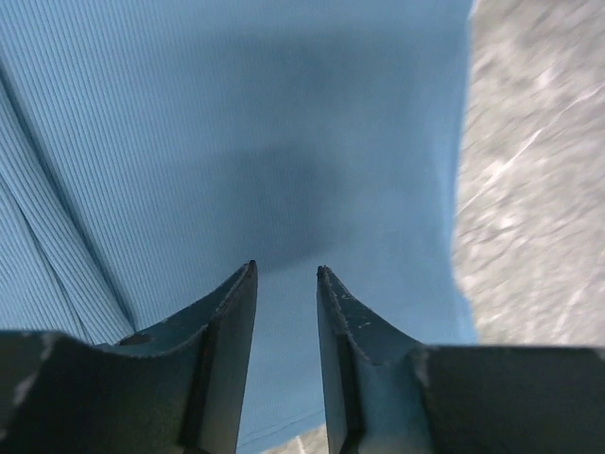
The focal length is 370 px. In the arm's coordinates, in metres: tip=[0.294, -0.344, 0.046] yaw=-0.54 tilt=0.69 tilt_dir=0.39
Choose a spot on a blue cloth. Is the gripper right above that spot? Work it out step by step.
Blue cloth: at (187, 139)
Going straight down, the gripper lands at: (261, 247)
Gap right in the picture ≈ -0.029 m
Gap up in the picture ≈ 0.051 m
Picture right, in the arm's axes = (cos(yaw), sin(yaw)) = (cos(-0.54), sin(-0.54)) = (0.858, -0.514)
Picture up, in the arm's axes = (-sin(yaw), cos(yaw)) = (0.514, 0.858)
Move = gap right · picture right + gap up · picture up = -0.029 · (0.858, -0.514) + 0.051 · (0.514, 0.858) = (0.001, 0.059) m
Goal = tip + move = (0.294, -0.344) + (0.001, 0.059) = (0.295, -0.285) m
Distance to move = √(0.001² + 0.059²) = 0.059 m
Lined up (within 0.02 m)? 0.059 ≥ 0.02, so no
